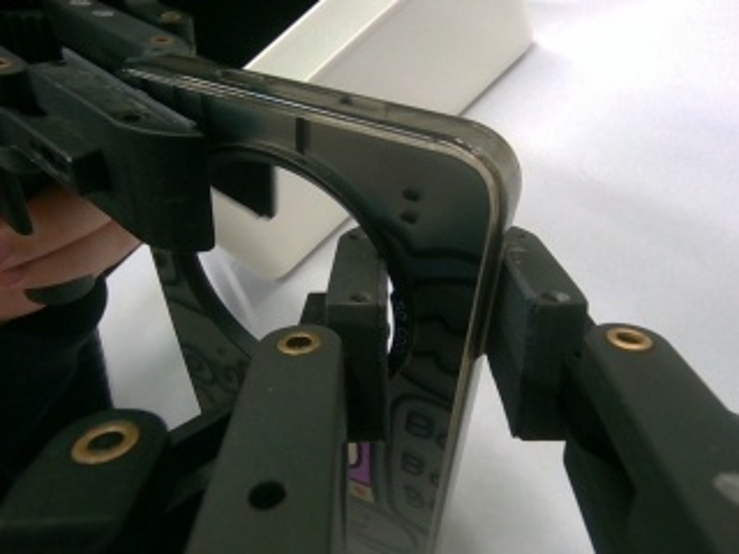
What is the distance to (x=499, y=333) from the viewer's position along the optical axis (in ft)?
0.29

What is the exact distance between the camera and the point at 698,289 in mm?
196

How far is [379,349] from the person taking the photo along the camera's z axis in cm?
7.9

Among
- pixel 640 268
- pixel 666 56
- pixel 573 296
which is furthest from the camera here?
pixel 666 56

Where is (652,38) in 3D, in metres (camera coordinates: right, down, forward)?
(0.177, -0.150, 0.302)

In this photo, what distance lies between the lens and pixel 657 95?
10.68 inches

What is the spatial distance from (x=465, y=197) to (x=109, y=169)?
0.06 metres

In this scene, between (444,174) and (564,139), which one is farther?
(564,139)

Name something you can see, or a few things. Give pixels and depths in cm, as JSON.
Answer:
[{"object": "phone", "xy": [419, 218], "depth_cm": 8.4}]

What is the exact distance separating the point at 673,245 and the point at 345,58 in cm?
20.1

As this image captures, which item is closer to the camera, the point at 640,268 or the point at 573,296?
the point at 573,296

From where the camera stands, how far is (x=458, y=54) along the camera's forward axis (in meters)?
0.33

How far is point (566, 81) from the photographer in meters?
0.32

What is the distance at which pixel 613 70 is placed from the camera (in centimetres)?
30.4

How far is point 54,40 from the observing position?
141 millimetres

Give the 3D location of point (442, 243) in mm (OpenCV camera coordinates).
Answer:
(12, -6, 84)

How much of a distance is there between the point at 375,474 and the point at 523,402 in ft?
0.19
